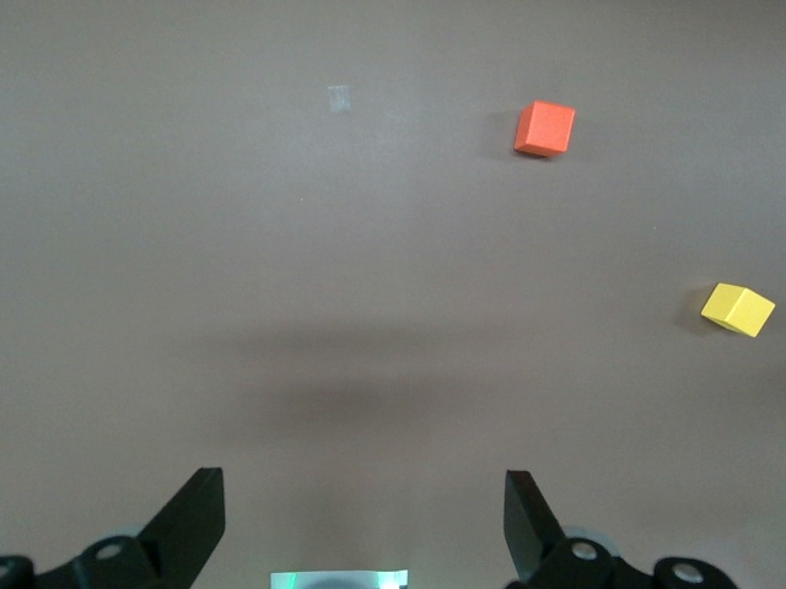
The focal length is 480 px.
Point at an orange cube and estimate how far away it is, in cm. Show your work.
Location: (543, 129)
Edges: (517, 124), (570, 135)
Size in pixels = √((570 - 517)² + (135 - 124)²) = 54 px
True size ≈ 6.3 cm
Distance from the camera = focal length × true size / size in pixels = 480 × 6.3 / 54 = 56.0 cm
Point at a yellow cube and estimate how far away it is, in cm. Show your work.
Location: (736, 309)
Edges: (727, 329), (747, 289)
Size in pixels = √((747 - 727)² + (329 - 289)²) = 45 px
True size ≈ 5.8 cm
Distance from the camera = focal length × true size / size in pixels = 480 × 5.8 / 45 = 61.9 cm
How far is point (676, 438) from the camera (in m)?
0.68
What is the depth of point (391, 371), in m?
0.63
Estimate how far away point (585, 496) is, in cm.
68.7
